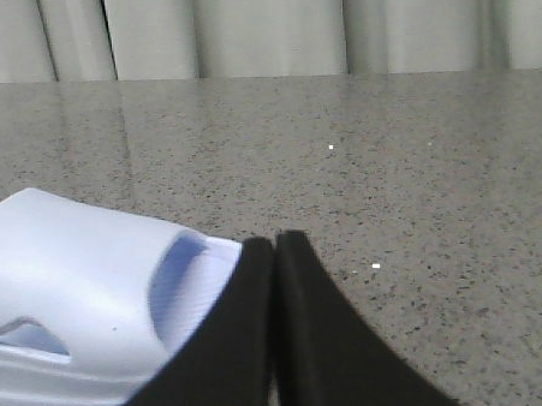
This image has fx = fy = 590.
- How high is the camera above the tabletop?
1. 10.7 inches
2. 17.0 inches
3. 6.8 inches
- 3
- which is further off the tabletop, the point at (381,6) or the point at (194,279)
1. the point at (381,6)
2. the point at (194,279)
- 1
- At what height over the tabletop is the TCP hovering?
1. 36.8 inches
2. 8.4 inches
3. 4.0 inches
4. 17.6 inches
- 3
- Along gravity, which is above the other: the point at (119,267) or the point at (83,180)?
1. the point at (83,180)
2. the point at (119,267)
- 2
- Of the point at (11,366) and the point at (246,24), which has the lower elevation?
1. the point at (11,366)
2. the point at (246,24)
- 1
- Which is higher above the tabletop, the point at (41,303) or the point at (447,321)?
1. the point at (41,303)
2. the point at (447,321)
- 1
